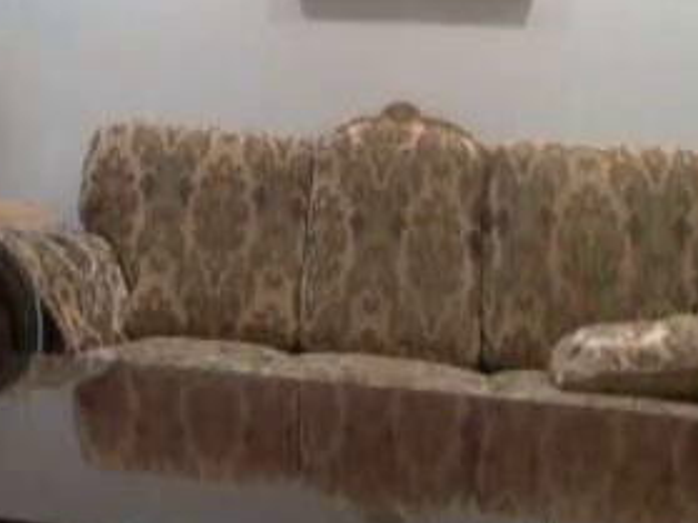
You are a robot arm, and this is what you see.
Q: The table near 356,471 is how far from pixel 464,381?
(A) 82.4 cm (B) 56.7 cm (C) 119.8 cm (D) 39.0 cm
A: (C) 119.8 cm
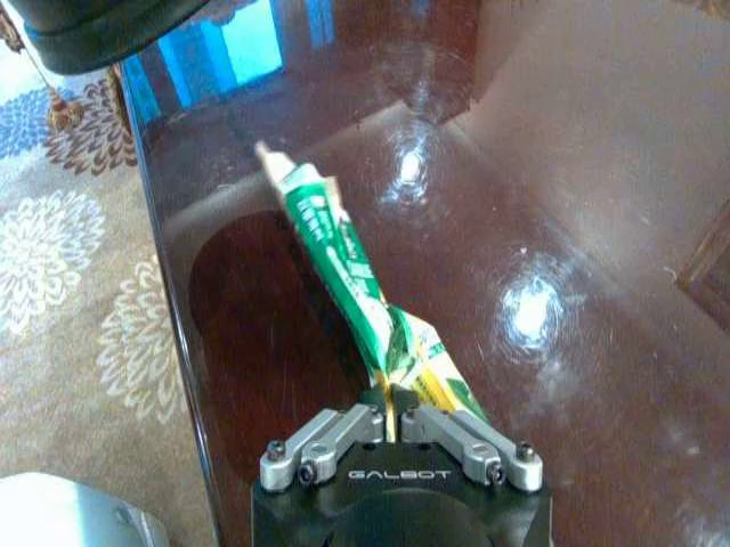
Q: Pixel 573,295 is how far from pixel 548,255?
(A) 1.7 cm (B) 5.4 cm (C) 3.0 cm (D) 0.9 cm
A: (C) 3.0 cm
